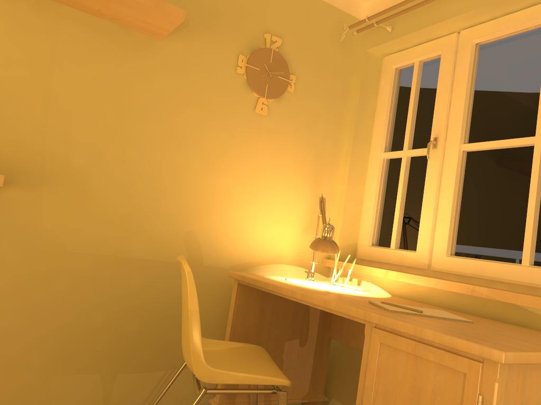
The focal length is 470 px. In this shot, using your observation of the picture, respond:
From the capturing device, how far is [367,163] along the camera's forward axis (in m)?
2.81

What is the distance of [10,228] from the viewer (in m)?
1.86

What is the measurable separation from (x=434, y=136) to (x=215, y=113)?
1.12 m

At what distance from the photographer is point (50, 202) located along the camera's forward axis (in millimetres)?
1939

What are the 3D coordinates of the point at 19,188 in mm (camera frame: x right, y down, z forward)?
(-1007, -56, 1877)

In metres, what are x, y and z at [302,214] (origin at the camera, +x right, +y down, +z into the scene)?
(0.18, 0.07, 2.63)

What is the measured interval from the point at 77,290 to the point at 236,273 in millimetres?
694

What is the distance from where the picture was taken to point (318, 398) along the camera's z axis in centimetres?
247

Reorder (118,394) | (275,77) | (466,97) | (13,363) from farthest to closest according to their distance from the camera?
(275,77) → (466,97) → (118,394) → (13,363)

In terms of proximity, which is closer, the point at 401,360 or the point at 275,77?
the point at 401,360

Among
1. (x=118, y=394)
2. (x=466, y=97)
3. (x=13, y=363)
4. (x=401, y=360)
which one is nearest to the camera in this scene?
(x=401, y=360)

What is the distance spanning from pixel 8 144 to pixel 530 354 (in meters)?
1.91

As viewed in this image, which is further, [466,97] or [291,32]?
[291,32]

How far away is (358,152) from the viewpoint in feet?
9.10

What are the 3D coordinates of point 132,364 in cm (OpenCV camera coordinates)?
(-62, 74, 213)

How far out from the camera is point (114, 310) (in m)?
2.08

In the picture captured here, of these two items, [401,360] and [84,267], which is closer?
[401,360]

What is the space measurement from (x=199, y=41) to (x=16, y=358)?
162 cm

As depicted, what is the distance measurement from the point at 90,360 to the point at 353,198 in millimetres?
1626

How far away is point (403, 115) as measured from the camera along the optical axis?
265 cm

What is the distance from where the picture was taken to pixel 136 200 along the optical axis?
2.13 meters

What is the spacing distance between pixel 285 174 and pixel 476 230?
1.00 m

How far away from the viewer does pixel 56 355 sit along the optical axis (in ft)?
6.42
